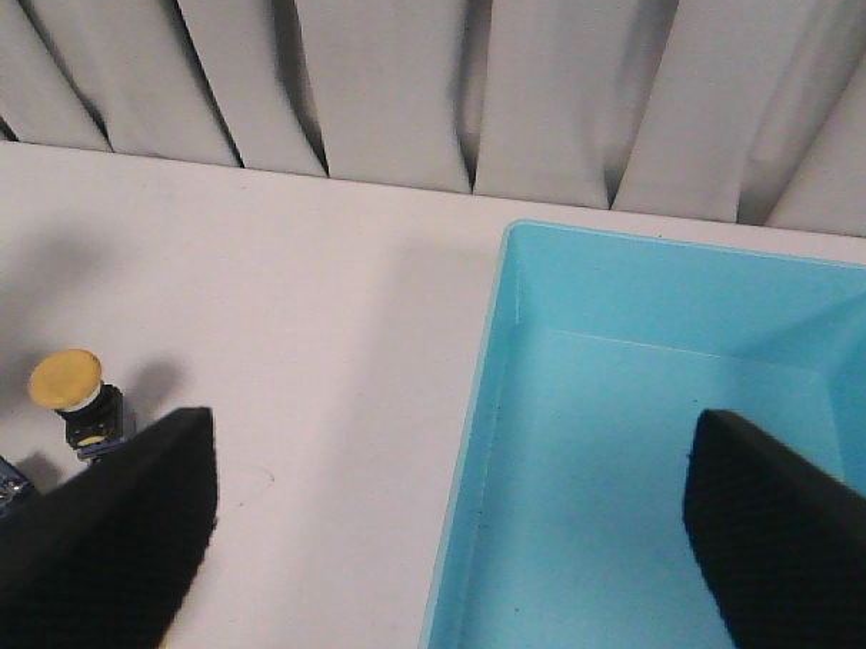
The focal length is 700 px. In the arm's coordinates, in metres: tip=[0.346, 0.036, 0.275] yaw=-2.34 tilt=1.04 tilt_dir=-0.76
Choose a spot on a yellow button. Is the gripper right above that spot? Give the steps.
Yellow button: pixel (67, 376)
Spot straight below the gripper: below the picture
Error right in the picture: about -0.223 m
Error up in the picture: about 0.164 m
Picture right, in the arm's axes = (cos(yaw), sin(yaw)) = (cos(-2.34), sin(-2.34)) = (-0.696, -0.718)
Picture up, in the arm's axes = (-sin(yaw), cos(yaw)) = (0.718, -0.696)
Move = error right * picture right + error up * picture up = -0.223 * (-0.696, -0.718) + 0.164 * (0.718, -0.696) = (0.273, 0.046) m
Goal = tip + move = (0.346, 0.036) + (0.273, 0.046) = (0.619, 0.082) m
Length of the move = sqrt(0.273^2 + 0.046^2) = 0.277 m
Lined up (within 0.02 m)? 0.277 >= 0.02, so no
